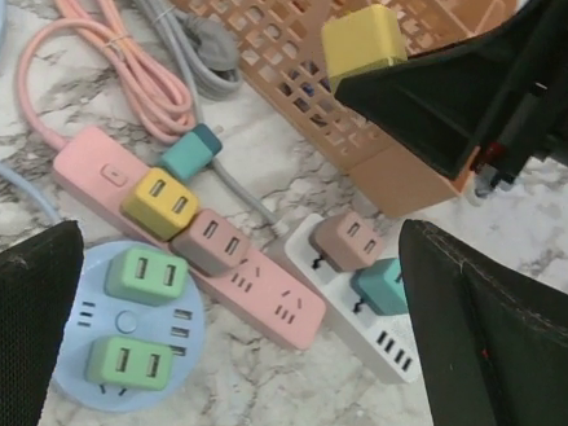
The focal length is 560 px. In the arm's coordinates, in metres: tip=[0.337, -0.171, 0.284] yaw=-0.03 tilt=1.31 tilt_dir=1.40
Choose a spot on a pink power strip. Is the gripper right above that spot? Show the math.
Pink power strip: pixel (100, 171)
Where the gripper would land: (64, 331)
Gap right in the image ≈ 0.006 m
Gap up in the image ≈ 0.105 m
Image right, in the arm's axes = (cos(yaw), sin(yaw)) = (cos(-0.03), sin(-0.03)) = (1.000, -0.030)
Image up, in the arm's axes = (-sin(yaw), cos(yaw)) = (0.030, 1.000)
Move = gap right × image right + gap up × image up = 0.006 × (1.000, -0.030) + 0.105 × (0.030, 1.000) = (0.009, 0.105) m
Target = tip + move = (0.337, -0.171) + (0.009, 0.105) = (0.346, -0.066) m
Distance to move = √(0.009² + 0.105²) = 0.105 m
Lined up (within 0.02 m)? 0.105 ≥ 0.02, so no
